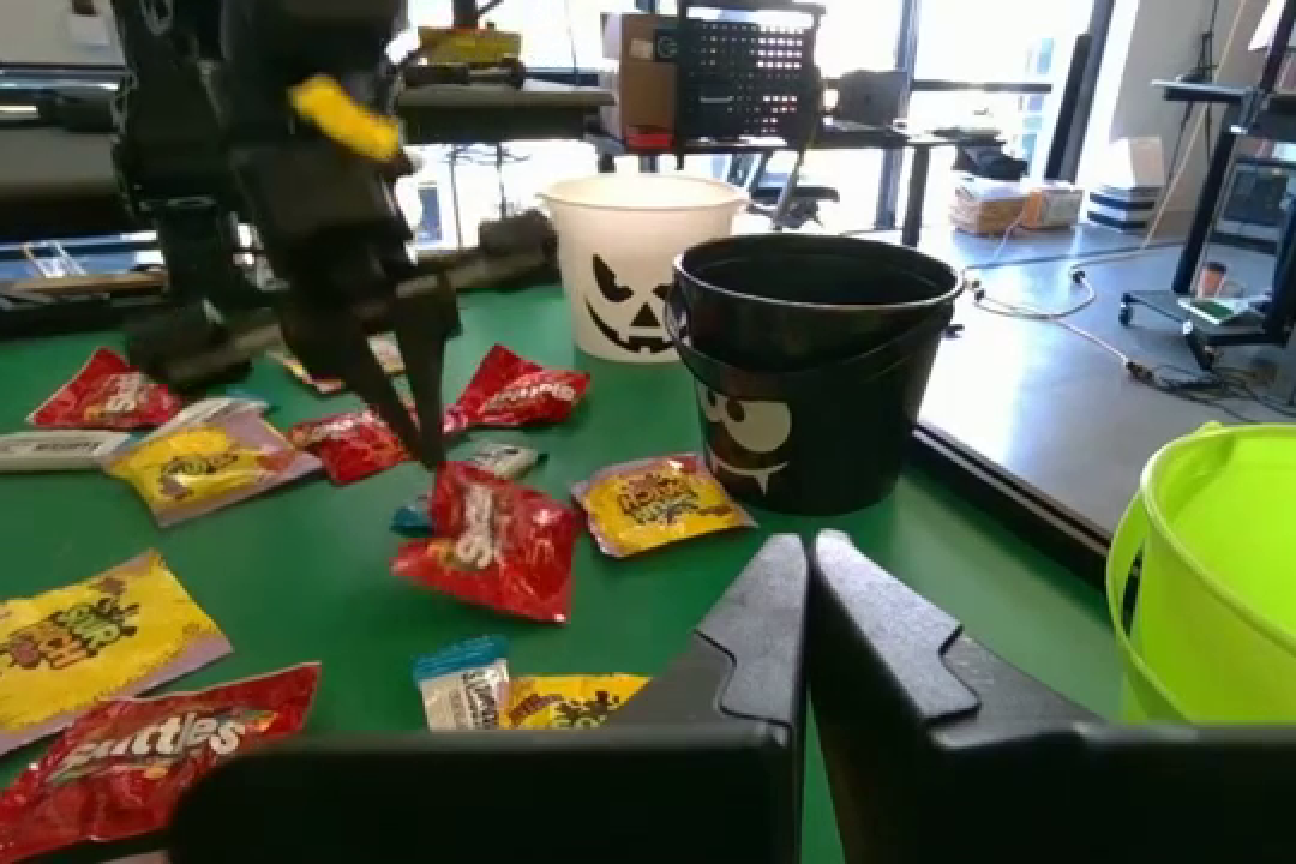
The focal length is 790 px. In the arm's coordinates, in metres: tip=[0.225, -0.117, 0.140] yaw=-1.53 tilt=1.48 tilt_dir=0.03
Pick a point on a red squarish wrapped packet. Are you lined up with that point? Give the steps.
Red squarish wrapped packet: at (488, 534)
Spot straight below the gripper: below the image
Gap right in the image ≈ -0.111 m
Gap up in the image ≈ 0.194 m
Image right, in the arm's axes = (cos(yaw), sin(yaw)) = (cos(-1.53), sin(-1.53)) = (0.041, -0.999)
Image up, in the arm's axes = (-sin(yaw), cos(yaw)) = (0.999, 0.041)
Move = gap right × image right + gap up × image up = -0.111 × (0.041, -0.999) + 0.194 × (0.999, 0.041) = (0.189, 0.119) m
Target = tip + move = (0.225, -0.117) + (0.189, 0.119) = (0.414, 0.002) m
Length of the move = √(0.189² + 0.119²) = 0.223 m
Lined up (within 0.02 m)? 0.223 ≥ 0.02, so no
